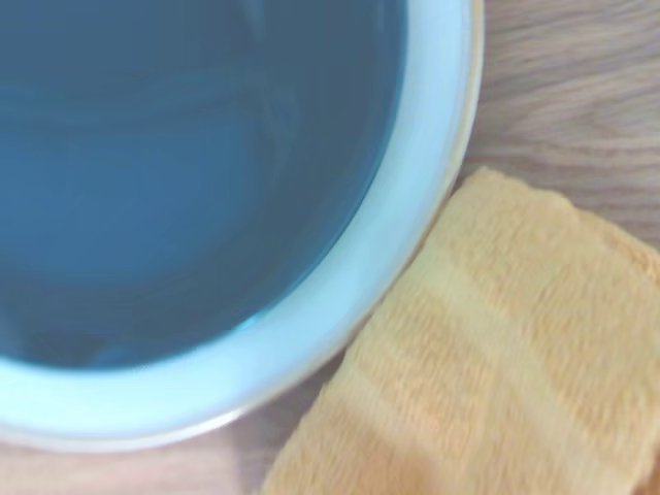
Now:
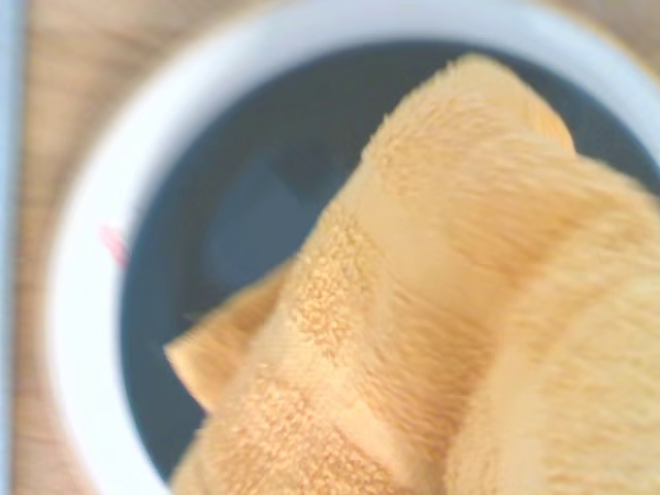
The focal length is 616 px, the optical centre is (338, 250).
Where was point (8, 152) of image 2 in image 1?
out of view
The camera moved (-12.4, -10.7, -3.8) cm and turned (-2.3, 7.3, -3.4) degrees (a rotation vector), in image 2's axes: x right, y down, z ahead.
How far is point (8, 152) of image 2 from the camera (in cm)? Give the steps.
In image 1: out of view, so can't triangulate
Estimated depth ≈ 23.1 cm
